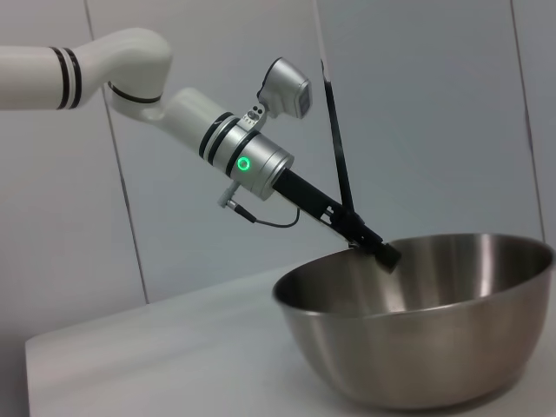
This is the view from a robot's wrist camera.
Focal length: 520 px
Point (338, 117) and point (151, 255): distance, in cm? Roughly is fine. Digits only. 43
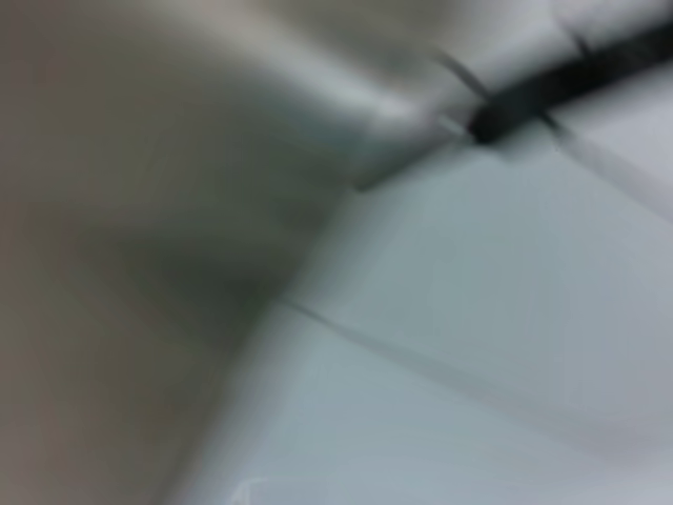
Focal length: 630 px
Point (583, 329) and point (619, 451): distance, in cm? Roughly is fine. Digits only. 12
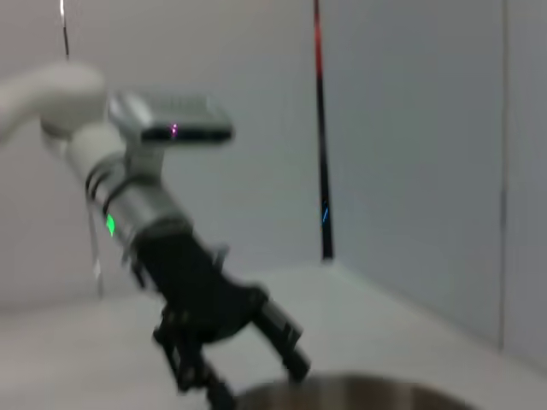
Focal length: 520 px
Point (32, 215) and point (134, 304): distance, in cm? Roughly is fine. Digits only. 21
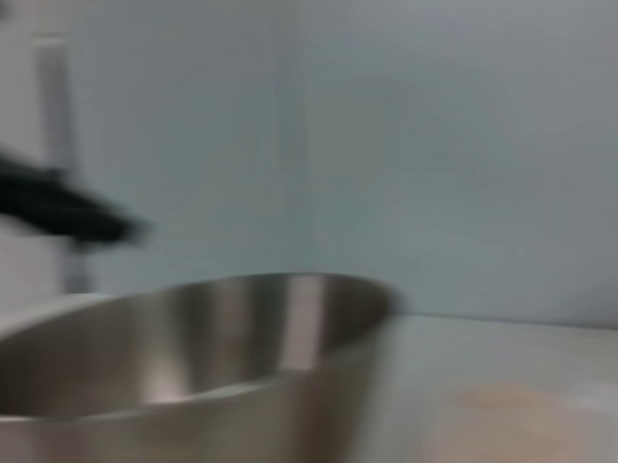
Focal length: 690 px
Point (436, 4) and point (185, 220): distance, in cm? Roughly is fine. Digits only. 37
